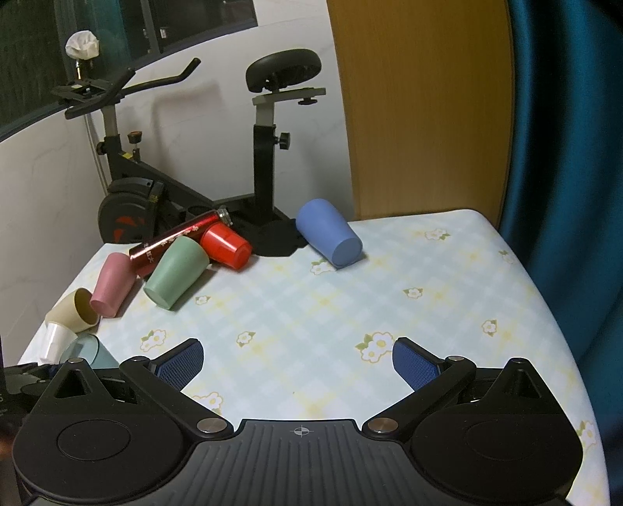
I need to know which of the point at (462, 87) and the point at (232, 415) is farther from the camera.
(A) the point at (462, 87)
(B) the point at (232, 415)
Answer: A
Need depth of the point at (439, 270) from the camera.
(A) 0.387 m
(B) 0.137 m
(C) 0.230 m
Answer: A
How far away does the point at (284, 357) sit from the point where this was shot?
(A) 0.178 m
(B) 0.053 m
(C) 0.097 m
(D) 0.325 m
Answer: D
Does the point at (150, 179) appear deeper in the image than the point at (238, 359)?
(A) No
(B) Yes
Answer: B
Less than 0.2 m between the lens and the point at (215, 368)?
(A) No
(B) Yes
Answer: A
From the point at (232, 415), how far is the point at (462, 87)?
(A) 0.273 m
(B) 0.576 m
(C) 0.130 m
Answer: B
